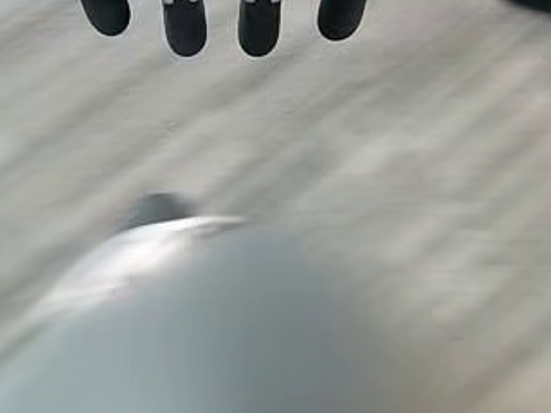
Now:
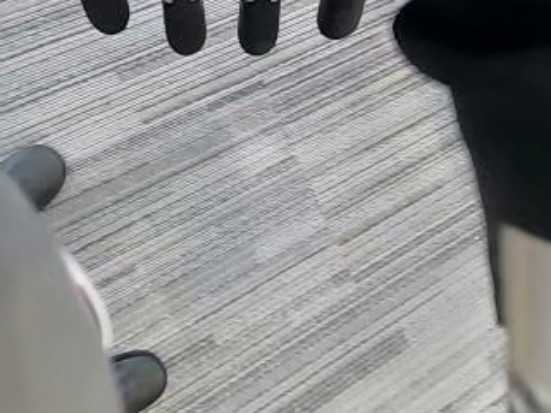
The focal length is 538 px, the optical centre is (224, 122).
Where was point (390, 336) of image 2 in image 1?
[549, 315]
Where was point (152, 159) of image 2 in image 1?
[269, 183]
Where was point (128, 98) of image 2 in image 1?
[233, 130]
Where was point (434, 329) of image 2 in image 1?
out of view
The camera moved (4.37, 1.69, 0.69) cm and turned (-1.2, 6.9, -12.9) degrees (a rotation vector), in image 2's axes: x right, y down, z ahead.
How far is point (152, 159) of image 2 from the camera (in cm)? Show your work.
Match in image 1: (269, 183)
Lens distortion: small
Corrected for the turn = (269, 183) rotated by (1.2, -6.9, 12.9) degrees = (191, 173)
Shift in x = 191 − 152 = 39 px
Pixels from centre = 191 − 224 = -33 px
Depth = (focal length × move right − pixels from centre × move ahead) ÷ shift = (538 × 4.37 − (-33) × 0.69) ÷ 39 = (2351.06 − (-22.77)) ÷ 39 = 2373.83 ÷ 39 = 60.9 cm
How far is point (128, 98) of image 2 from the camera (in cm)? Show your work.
Match in image 1: (233, 130)
Lens distortion: small
Corrected for the turn = (233, 130) rotated by (1.2, -6.9, 12.9) degrees = (168, 113)
Shift in x = 168 − 128 = 40 px
Pixels from centre = 168 − 224 = -56 px
Depth = (focal length × move right − pixels from centre × move ahead) ÷ shift = (538 × 4.37 − (-56) × 0.69) ÷ 40 = (2351.06 − (-38.64)) ÷ 40 = 2389.7 ÷ 40 = 59.7 cm
